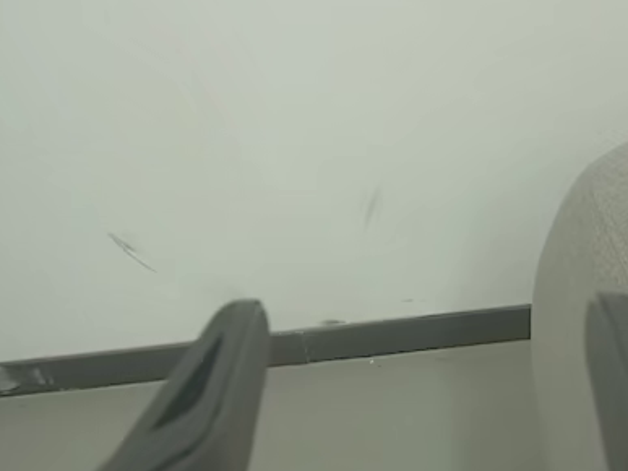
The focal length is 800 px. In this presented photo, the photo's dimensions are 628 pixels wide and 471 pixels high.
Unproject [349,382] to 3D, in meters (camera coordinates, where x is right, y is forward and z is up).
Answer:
(0.039, 0.873, -0.162)

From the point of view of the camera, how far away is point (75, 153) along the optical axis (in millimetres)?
827

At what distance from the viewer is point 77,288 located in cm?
91.1

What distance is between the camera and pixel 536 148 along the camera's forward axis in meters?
0.772

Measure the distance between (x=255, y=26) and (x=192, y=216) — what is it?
0.212 metres

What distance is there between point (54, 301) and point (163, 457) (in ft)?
2.908

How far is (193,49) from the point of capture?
759 millimetres

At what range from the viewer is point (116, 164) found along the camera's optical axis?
2.718 feet

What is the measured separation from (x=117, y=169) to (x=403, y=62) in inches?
12.01

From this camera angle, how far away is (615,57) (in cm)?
72.0

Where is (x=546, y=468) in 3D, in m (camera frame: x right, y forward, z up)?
(0.215, 0.721, -0.217)

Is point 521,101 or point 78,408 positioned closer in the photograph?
point 521,101

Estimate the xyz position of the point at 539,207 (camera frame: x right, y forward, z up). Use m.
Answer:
(0.228, 0.805, 0.028)

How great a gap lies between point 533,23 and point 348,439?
434 millimetres

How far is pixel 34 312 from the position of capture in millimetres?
933

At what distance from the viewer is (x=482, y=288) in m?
0.862

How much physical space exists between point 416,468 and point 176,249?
0.341 m

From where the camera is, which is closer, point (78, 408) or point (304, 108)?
point (304, 108)

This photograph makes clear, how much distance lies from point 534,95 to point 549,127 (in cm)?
3.6

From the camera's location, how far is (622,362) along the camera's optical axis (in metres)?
0.091
